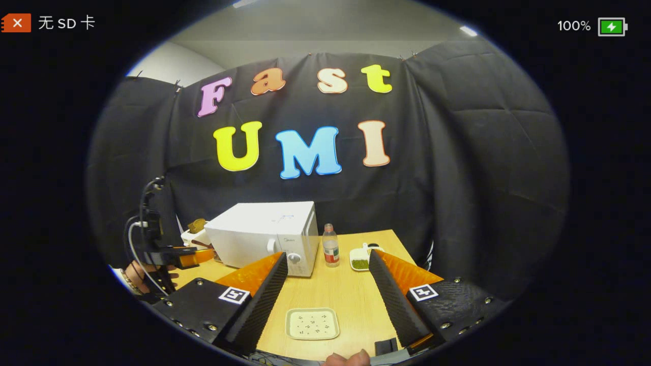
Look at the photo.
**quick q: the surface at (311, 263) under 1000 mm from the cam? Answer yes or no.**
yes

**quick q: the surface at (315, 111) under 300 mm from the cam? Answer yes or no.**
no

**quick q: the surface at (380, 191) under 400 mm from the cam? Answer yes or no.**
no

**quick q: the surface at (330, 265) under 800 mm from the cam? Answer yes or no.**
yes

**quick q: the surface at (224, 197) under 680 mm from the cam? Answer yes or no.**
no

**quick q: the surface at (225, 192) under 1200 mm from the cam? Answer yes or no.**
yes

